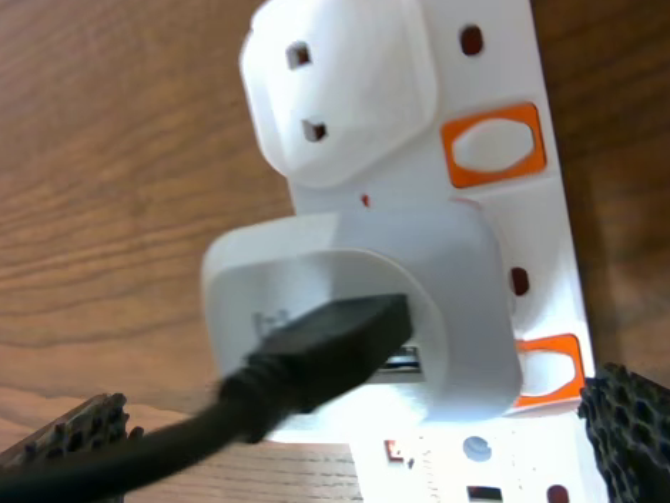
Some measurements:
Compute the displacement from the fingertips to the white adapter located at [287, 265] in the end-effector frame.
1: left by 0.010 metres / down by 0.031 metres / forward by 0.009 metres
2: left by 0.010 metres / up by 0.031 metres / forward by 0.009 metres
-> 2
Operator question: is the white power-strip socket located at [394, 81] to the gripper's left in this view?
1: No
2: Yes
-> 1
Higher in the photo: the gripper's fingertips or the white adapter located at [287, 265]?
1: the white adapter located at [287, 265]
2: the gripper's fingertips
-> 1
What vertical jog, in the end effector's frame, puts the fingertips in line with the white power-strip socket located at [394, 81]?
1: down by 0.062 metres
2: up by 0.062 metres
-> 2
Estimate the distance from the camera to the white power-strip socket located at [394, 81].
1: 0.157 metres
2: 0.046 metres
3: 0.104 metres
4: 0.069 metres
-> 3
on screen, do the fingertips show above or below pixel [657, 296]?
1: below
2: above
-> 1
